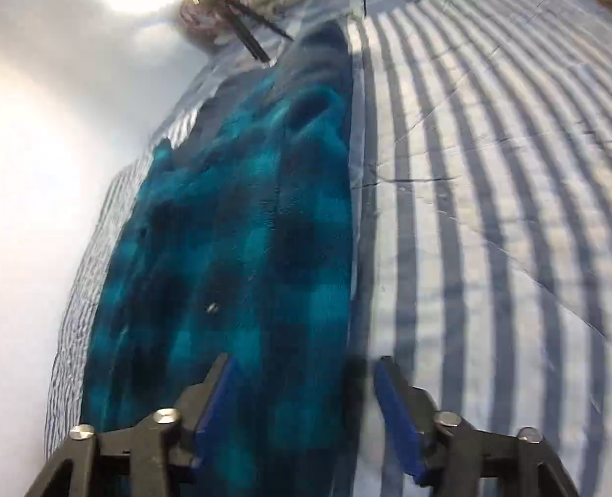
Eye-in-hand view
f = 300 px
Q: The point at (x=74, y=299) closer than the point at (x=121, y=112)? Return a boolean.
A: true
Q: How far is the point at (x=98, y=128) beyond the point at (x=453, y=345) as seen from the camera?
A: 18.5 inches
Q: I need to know which is nearer the camera, the point at (x=272, y=374) or the point at (x=236, y=284).
A: the point at (x=272, y=374)
Q: How far from the camera would you say the point at (x=179, y=42) is?
A: 30.8 inches
Q: How much is the distance from the point at (x=98, y=128) to the point at (x=453, y=345)?
A: 32.4 inches
